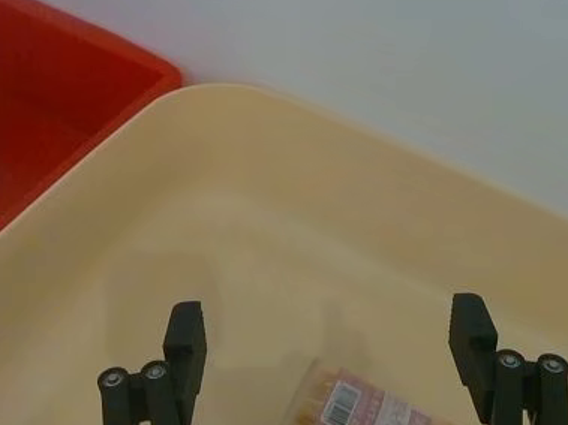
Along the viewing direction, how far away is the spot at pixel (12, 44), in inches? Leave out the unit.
12.5
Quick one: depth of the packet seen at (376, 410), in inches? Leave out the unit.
10.7
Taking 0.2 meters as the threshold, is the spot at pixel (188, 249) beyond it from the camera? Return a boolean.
true
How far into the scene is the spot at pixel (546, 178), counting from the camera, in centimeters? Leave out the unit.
26.9
